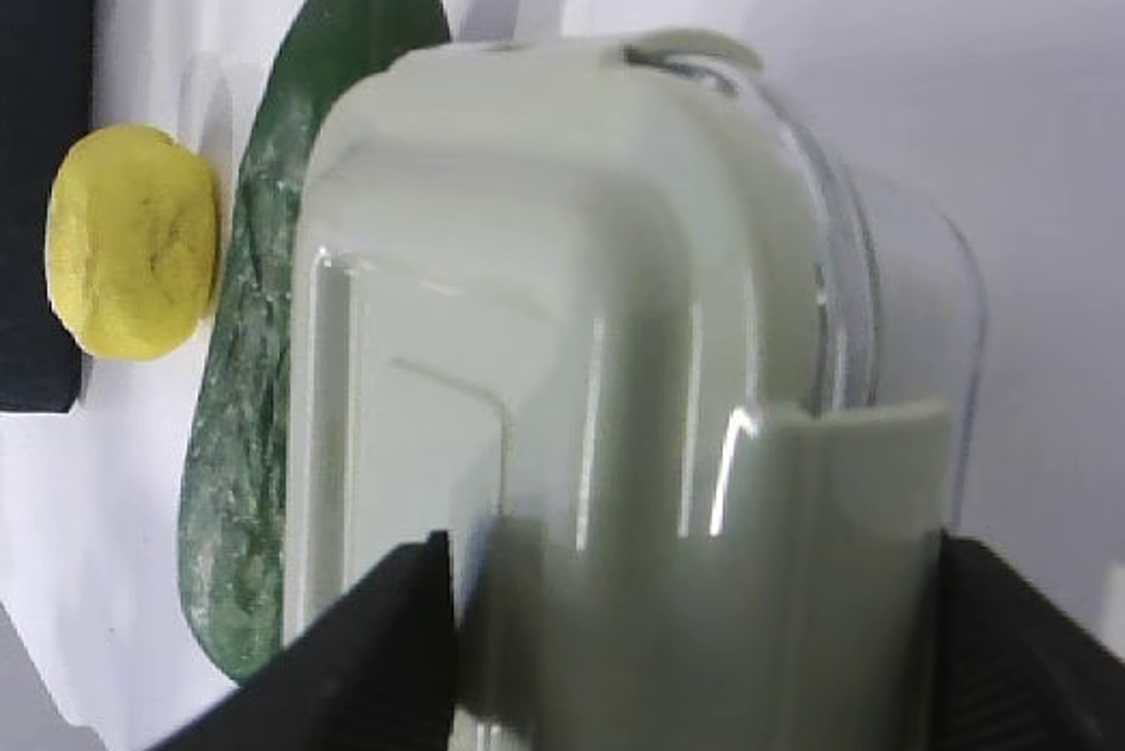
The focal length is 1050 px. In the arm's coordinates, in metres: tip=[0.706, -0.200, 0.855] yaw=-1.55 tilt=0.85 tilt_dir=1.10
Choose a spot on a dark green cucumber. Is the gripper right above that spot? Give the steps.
Dark green cucumber: pixel (375, 7)
Going straight down, the gripper lands at: (683, 603)
Error right in the image ≈ -0.095 m
Error up in the image ≈ 0.088 m
Image right, in the arm's axes = (cos(yaw), sin(yaw)) = (cos(-1.55), sin(-1.55)) = (0.021, -1.000)
Image up, in the arm's axes = (-sin(yaw), cos(yaw)) = (1.000, 0.021)
Move = error right × image right + error up × image up = -0.095 × (0.021, -1.000) + 0.088 × (1.000, 0.021) = (0.086, 0.097) m
Target = tip + move = (0.706, -0.200) + (0.086, 0.097) = (0.792, -0.103) m
Distance to move = √(0.086² + 0.097²) = 0.130 m
Lined up (within 0.02 m)? 0.130 ≥ 0.02, so no
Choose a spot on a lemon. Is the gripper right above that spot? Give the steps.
Lemon: pixel (132, 207)
Going straight down, the gripper lands at: (683, 603)
Error right in the image ≈ -0.241 m
Error up in the image ≈ 0.062 m
Image right, in the arm's axes = (cos(yaw), sin(yaw)) = (cos(-1.55), sin(-1.55)) = (0.021, -1.000)
Image up, in the arm's axes = (-sin(yaw), cos(yaw)) = (1.000, 0.021)
Move = error right × image right + error up × image up = -0.241 × (0.021, -1.000) + 0.062 × (1.000, 0.021) = (0.057, 0.242) m
Target = tip + move = (0.706, -0.200) + (0.057, 0.242) = (0.763, 0.042) m
Distance to move = √(0.057² + 0.242²) = 0.249 m
Lined up (within 0.02 m)? 0.249 ≥ 0.02, so no
